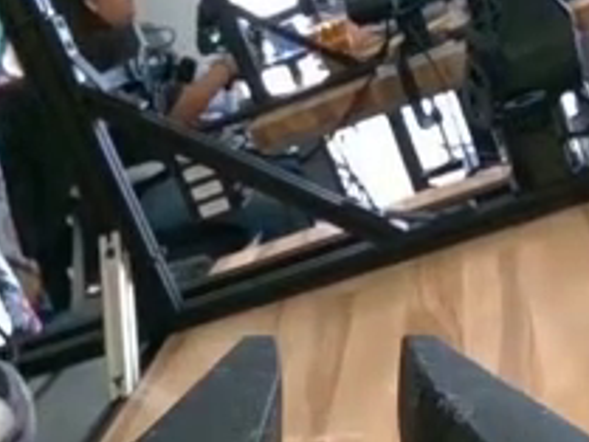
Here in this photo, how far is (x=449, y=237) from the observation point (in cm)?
76.0

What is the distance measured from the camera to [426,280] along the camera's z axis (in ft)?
2.27

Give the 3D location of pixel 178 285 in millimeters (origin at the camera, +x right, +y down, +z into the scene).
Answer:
(-109, 61, 868)

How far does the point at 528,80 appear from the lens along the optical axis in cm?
70.6

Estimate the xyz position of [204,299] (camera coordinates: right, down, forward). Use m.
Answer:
(-0.082, 0.072, 0.832)

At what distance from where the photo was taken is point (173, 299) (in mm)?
839

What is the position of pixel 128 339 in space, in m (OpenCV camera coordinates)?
(-0.141, 0.100, 0.775)

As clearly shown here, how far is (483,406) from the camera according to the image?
3.37 inches

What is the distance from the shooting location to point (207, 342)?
2.476ft

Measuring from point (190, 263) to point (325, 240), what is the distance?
0.14 meters

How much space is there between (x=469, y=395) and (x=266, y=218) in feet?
2.63

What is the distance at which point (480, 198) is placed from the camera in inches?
31.15

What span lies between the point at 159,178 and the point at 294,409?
35.4 centimetres

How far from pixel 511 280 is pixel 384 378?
12.6 centimetres

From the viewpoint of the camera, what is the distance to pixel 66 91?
80.4 cm

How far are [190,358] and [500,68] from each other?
331mm

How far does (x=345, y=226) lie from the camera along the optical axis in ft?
2.58
